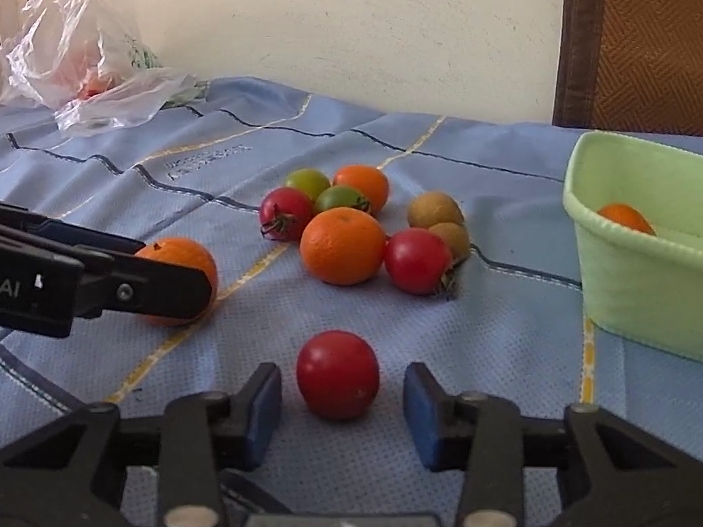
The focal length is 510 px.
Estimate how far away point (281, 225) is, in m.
0.254
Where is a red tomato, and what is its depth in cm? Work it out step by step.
Location: (338, 375)
Endpoints: (296, 375), (379, 375)
Span in pixels = 379 − 296 = 83 px
Physical span ≈ 2.4 cm
Distance = focal length × physical span / span in pixels = 510 × 2.4 / 83 = 14.7 cm
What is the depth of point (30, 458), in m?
0.066
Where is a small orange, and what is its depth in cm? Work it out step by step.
Location: (368, 180)
Endpoints: (343, 167), (386, 200)
Span in pixels = √((386 − 343)² + (200 − 167)²) = 54 px
Physical span ≈ 3.1 cm
Distance = focal length × physical span / span in pixels = 510 × 3.1 / 54 = 29.3 cm
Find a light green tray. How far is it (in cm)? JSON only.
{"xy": [657, 289], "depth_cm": 16.3}
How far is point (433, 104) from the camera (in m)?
0.499
